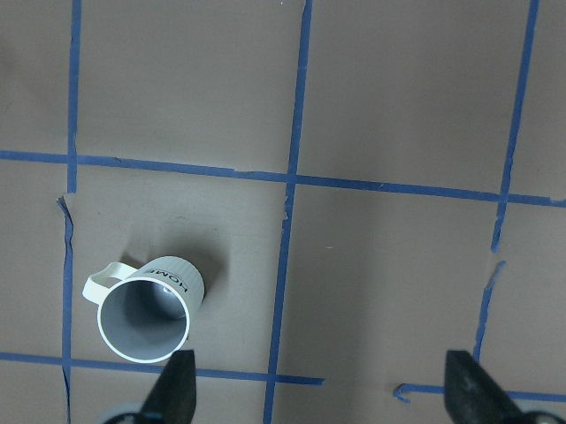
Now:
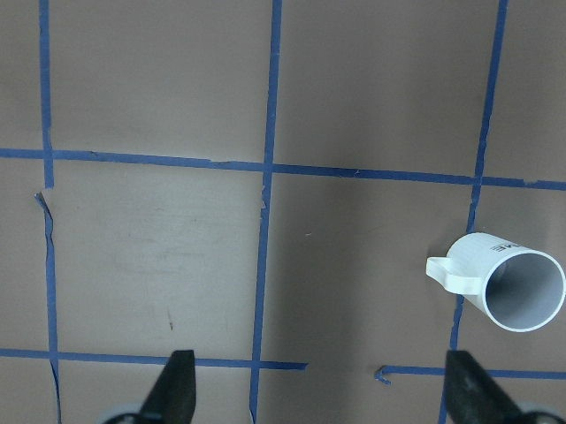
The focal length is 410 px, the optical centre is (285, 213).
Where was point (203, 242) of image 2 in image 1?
[223, 252]
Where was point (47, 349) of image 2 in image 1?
[60, 355]
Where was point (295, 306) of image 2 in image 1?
[314, 321]
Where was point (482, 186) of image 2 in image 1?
[508, 204]
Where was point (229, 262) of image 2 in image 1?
[248, 273]
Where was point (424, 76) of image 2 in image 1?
[451, 91]
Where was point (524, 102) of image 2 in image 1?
[552, 120]
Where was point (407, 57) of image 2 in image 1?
[434, 72]
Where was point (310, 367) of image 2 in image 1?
[327, 382]
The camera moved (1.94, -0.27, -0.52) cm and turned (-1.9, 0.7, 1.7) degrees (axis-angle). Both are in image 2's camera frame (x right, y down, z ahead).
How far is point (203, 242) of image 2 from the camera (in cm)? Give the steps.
Match in image 1: (223, 252)
Lens distortion: small
Without the rotation = (223, 252) rotated by (1.9, -0.7, -1.7) degrees = (219, 240)
Disparity in x = 219 − 203 = 16 px
Pixels from centre = 219 − 285 = -66 px
Depth = (focal length × move right − pixels from centre × move ahead) / disparity = (410 × 1.94 − (-66) × (-0.52)) / 16 = (795.4 − 34.32) / 16 = 761.08 / 16 = 47.6 cm
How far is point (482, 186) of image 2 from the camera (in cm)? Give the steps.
Match in image 1: (508, 204)
Lens distortion: small
Without the rotation = (508, 204) rotated by (1.9, -0.7, -1.7) degrees = (501, 184)
Disparity in x = 501 − 482 = 19 px
Pixels from centre = 501 − 285 = 216 px
Depth = (focal length × move right − pixels from centre × move ahead) / disparity = (410 × 1.94 − 216 × (-0.52)) / 19 = (795.4 − (-112.32)) / 19 = 907.72 / 19 = 47.8 cm
